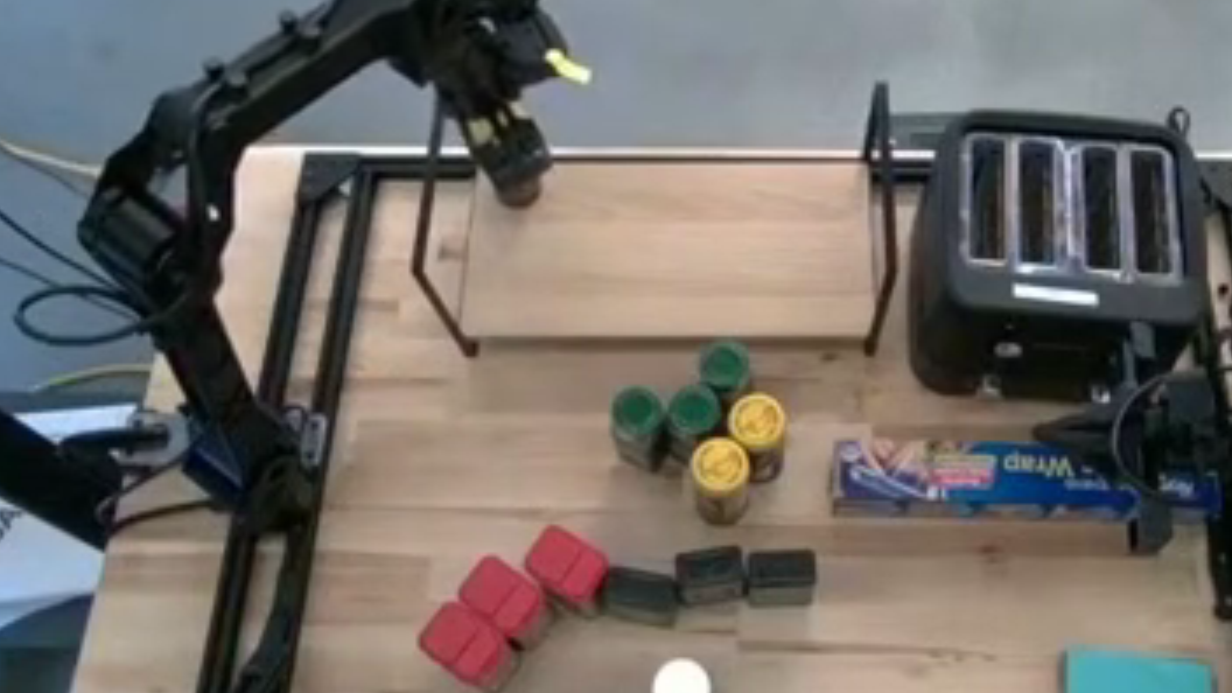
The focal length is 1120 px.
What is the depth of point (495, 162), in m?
0.942
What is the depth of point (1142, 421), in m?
0.885
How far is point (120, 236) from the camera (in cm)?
70.7
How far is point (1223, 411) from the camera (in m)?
0.864
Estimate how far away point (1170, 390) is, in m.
0.824
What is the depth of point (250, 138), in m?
0.719
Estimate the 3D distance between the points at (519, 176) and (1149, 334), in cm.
53.5
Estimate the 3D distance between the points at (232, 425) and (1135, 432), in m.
0.718
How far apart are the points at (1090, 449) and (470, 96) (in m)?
0.574
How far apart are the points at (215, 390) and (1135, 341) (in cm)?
71.6
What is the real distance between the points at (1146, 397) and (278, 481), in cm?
71.9
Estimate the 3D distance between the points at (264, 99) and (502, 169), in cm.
24.7
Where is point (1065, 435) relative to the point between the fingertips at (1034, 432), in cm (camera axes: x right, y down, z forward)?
2.2, 0.2, -1.2
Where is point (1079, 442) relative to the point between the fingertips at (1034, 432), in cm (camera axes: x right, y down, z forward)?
3.2, 0.7, -1.7
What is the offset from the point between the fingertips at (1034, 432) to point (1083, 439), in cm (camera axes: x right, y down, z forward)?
3.5, 0.4, -1.6
